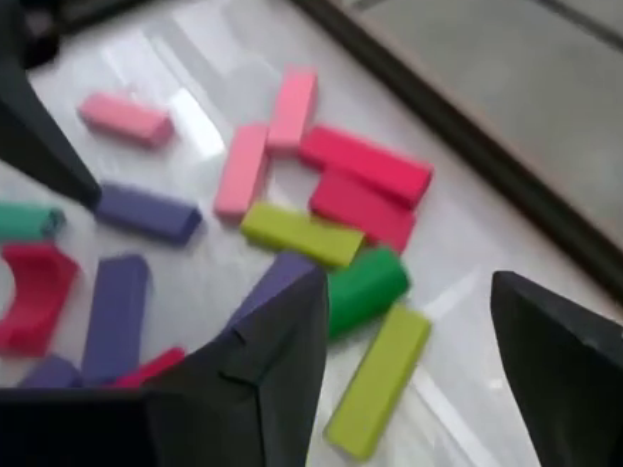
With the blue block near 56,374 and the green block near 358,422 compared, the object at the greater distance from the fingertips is the blue block.
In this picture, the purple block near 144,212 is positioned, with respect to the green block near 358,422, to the left.
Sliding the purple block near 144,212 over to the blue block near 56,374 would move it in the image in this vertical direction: down.
